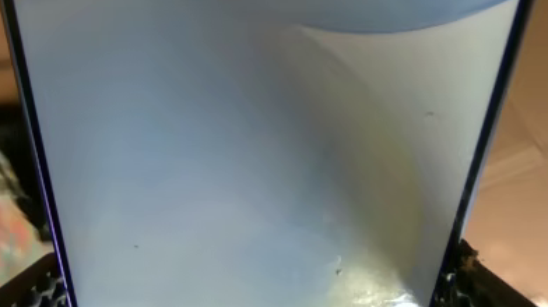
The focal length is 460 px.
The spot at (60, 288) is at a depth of 8.6 cm.
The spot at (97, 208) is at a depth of 7.7 cm.
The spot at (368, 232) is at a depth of 8.3 cm.
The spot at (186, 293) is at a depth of 8.8 cm.
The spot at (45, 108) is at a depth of 6.7 cm.
